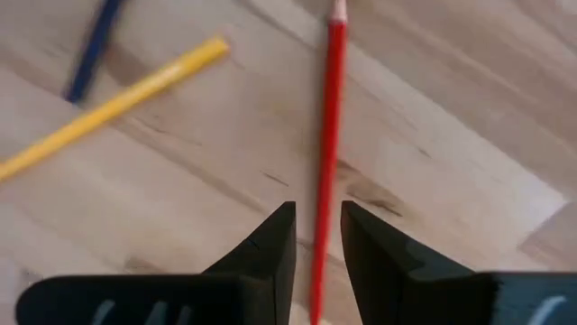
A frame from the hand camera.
Q1. is the gripper right of the yellow pencil at (118, 100)
Write 1 for yes and 0 for no.
A1. 1

Q2. find the forward offset of the yellow pencil at (118, 100) from the fingertips along the gripper's axis
A rough figure will do.
A2. 5 centimetres

Q3. How far forward must the end effector still travel before its fingertips come level with the red pencil at (329, 127)? A rough figure will do.
A3. 4 centimetres

Q4. Does the hand's line of travel pass the red pencil at (329, 127) at a distance of 1 centimetre or less? Write 1 for yes and 0 for no.
A4. 0

